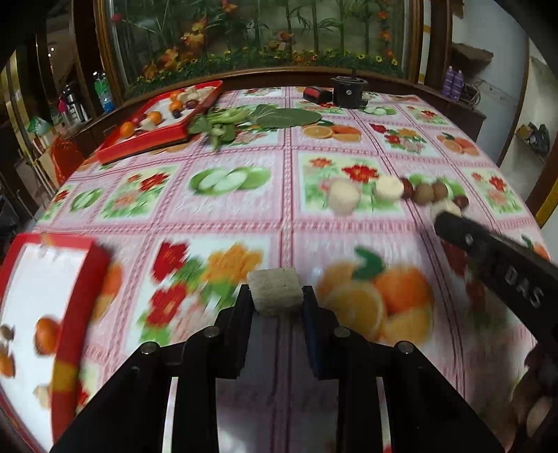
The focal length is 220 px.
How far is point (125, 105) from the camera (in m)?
0.871
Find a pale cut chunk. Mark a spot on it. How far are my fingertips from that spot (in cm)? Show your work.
Where the fingertips would meet: at (276, 292), depth ≈ 13.1 cm
Pale cut chunk: at (275, 291), depth ≈ 10.6 cm
Forward = object depth - fingertip depth = 10.6 - 13.1 = -2.5 cm
Right of the fingertips ≈ 0.0 cm
Down from the fingertips ≈ -0.7 cm
Straight-line distance = sqrt(forward^2 + right^2 + down^2) = sqrt((-2.5)^2 + 0.0^2 + (-0.7)^2) = 2.6 cm
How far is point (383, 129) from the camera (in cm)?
28.8
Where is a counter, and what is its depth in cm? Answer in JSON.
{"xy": [244, 216], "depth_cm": 17.6}
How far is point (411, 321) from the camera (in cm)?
11.3
